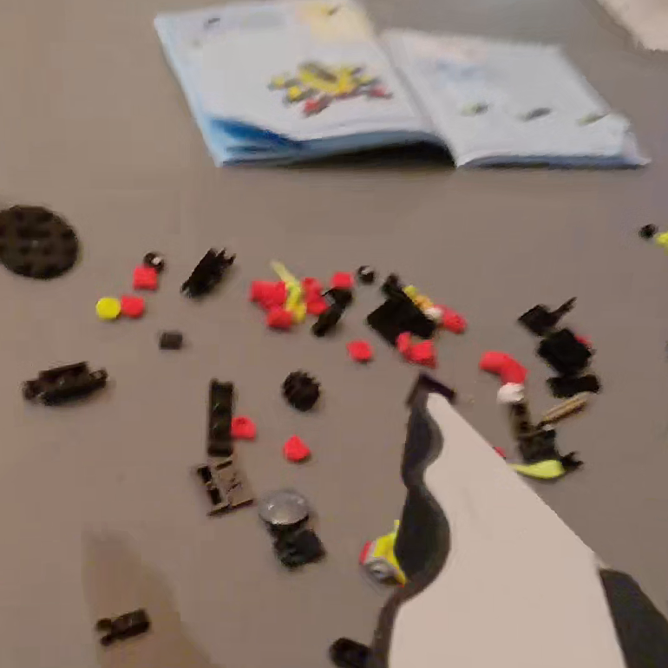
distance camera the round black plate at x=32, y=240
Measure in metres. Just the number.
0.239
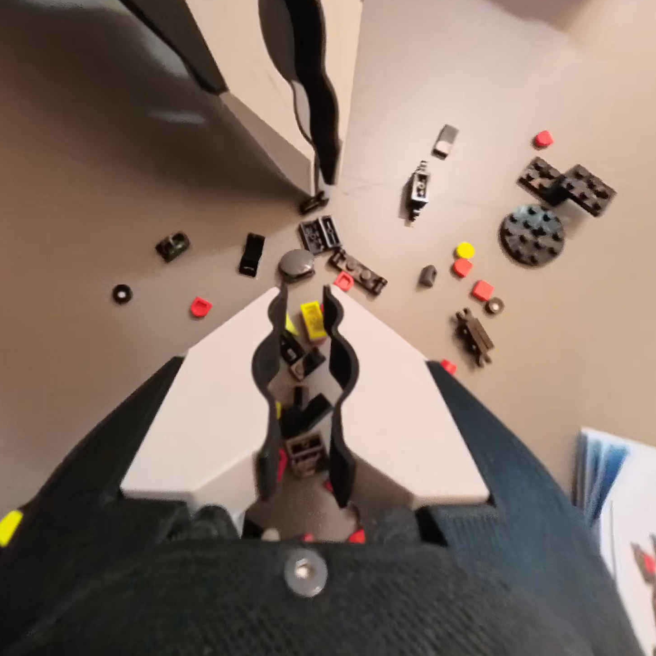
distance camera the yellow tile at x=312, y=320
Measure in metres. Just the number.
0.161
